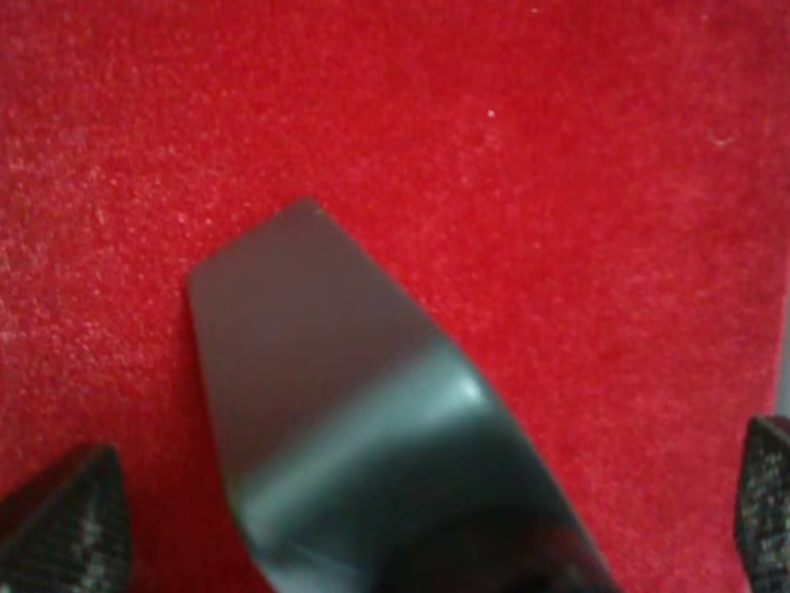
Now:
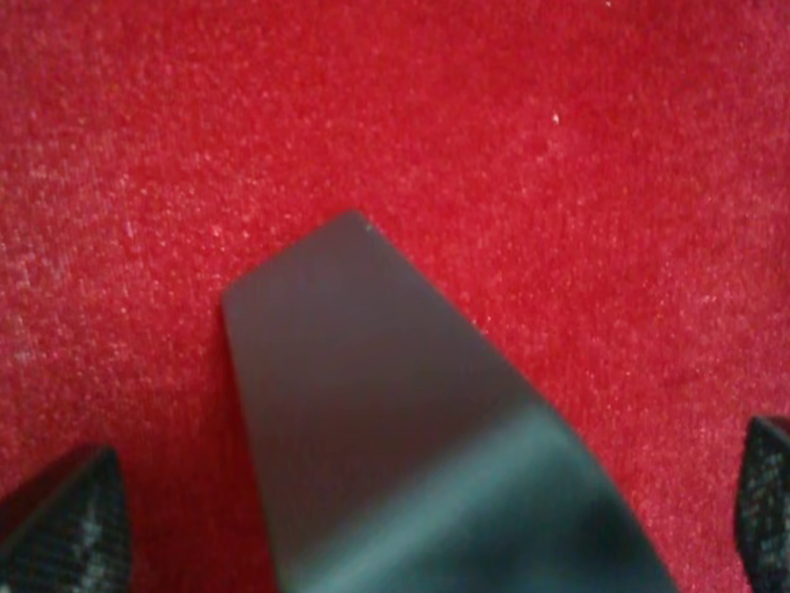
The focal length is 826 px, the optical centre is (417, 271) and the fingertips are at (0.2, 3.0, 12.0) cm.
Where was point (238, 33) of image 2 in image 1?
[198, 37]
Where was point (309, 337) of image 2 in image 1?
[266, 304]
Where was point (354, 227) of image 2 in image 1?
[307, 213]
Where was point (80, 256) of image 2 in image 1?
[56, 242]
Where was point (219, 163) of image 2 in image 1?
[183, 156]
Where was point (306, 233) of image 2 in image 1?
[264, 219]
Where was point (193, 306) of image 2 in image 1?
[162, 288]
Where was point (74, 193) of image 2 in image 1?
[49, 184]
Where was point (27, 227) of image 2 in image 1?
[7, 215]
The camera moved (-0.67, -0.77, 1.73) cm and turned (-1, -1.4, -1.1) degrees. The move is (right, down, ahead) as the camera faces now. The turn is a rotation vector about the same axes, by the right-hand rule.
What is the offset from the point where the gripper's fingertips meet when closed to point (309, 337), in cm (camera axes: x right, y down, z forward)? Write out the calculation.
Same point in image 1: (266, 304)
Lens distortion: small
Corrected for the turn = (266, 304) rotated by (1, 1.4, 1.1) degrees = (286, 287)
Shift in y = 287 − 337 = -50 px
Pixels from centre = 287 − 271 = 16 px
Depth = (focal length × move down − pixels from centre × move ahead) ÷ shift = (826 × (-0.77) − 16 × 1.73) ÷ (-50) = (-636.02 − 27.68) ÷ (-50) = -663.7 ÷ (-50) = 13.3 cm
Right of the camera = (x − centre x) × depth ÷ focal length = (309 − 417) × 13.3 ÷ 826 = -1.7 cm
Down from the camera = (y − centre y) × depth ÷ focal length = (337 − 271) × 13.3 ÷ 826 = 1.1 cm
Offset = (right, down, depth) − fingertips = (-1.7, 1.1, 13.3) − (0.2, 3.0, 12.0) = (-1.9, -1.9, 1.3) cm
Would the fingertips close on that exact spot? no
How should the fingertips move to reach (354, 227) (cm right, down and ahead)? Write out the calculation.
Same point in image 1: (307, 213)
Lens distortion: small
Corrected for the turn = (307, 213) rotated by (1, 1.4, 1.1) degrees = (329, 197)
Shift in y = 197 − 227 = -30 px
Pixels from centre = 197 − 271 = -74 px
Depth = (focal length × move down − pixels from centre × move ahead) ÷ shift = (826 × (-0.77) − (-74) × 1.73) ÷ (-30) = (-636.02 − (-128.02)) ÷ (-30) = -508 ÷ (-30) = 16.9 cm
Right of the camera = (x − centre x) × depth ÷ focal length = (354 − 417) × 16.9 ÷ 826 = -1.3 cm
Down from the camera = (y − centre y) × depth ÷ focal length = (227 − 271) × 16.9 ÷ 826 = -0.9 cm
Offset = (right, down, depth) − fingertips = (-1.3, -0.9, 16.9) − (0.2, 3.0, 12.0) = (-1.5, -3.9, 4.9) cm
Would the fingertips close on that exact spot? no
